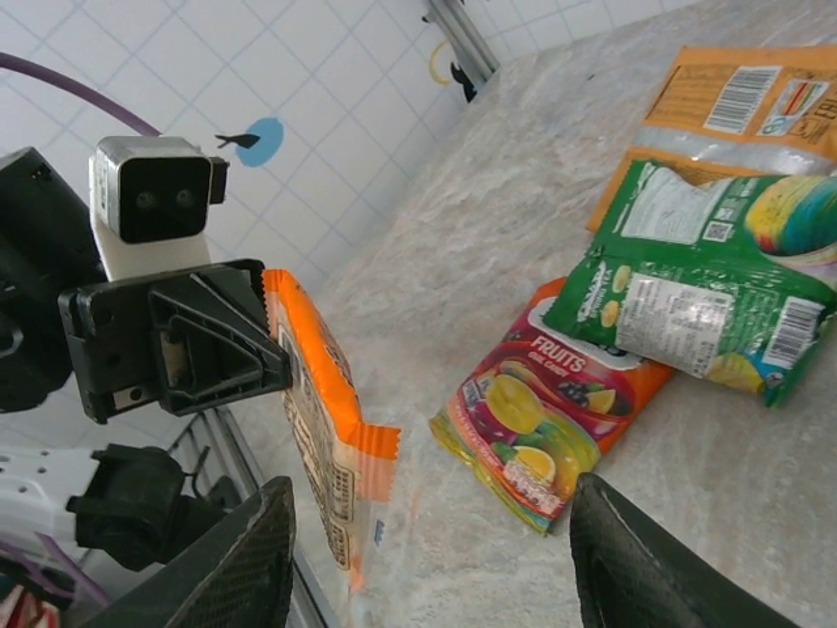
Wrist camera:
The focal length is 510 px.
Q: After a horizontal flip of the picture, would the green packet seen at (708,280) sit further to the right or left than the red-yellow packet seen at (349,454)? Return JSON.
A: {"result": "left"}
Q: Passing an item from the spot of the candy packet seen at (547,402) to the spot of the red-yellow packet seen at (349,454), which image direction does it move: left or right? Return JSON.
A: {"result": "left"}
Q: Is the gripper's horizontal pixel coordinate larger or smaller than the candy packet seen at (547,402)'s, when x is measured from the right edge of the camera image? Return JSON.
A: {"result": "larger"}
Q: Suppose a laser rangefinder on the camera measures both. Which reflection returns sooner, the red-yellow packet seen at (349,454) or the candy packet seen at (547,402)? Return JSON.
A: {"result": "the red-yellow packet"}
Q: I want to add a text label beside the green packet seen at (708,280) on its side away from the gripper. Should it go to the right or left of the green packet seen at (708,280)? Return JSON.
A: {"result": "right"}
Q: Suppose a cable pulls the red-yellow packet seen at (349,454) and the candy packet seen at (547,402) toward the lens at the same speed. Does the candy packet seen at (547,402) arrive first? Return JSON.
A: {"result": "no"}
